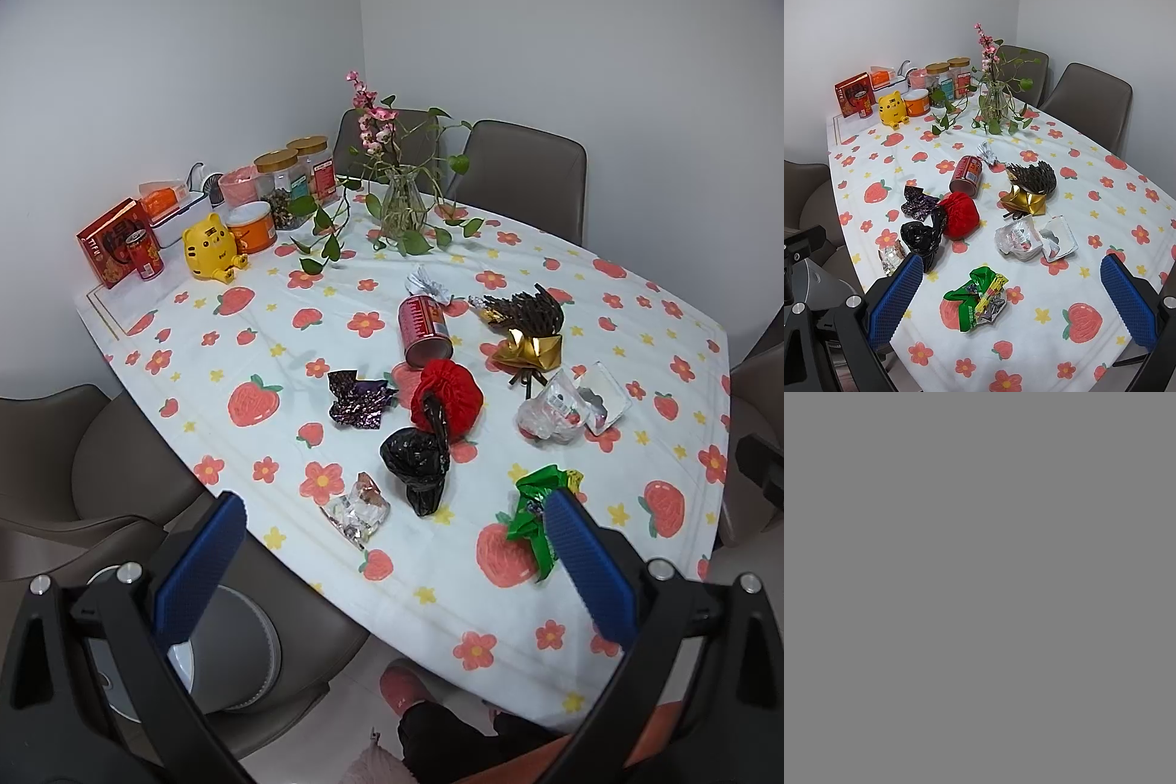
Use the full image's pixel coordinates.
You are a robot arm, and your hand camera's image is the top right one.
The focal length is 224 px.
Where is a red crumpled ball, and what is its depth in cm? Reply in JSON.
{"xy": [959, 219], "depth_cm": 42.3}
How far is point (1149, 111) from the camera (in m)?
0.914
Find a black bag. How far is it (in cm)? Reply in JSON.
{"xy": [922, 240], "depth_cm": 36.9}
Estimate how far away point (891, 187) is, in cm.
53.8
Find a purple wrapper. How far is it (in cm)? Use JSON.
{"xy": [917, 204], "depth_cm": 47.3}
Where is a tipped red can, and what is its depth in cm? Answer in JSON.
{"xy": [967, 176], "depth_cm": 49.1}
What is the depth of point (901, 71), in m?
0.959
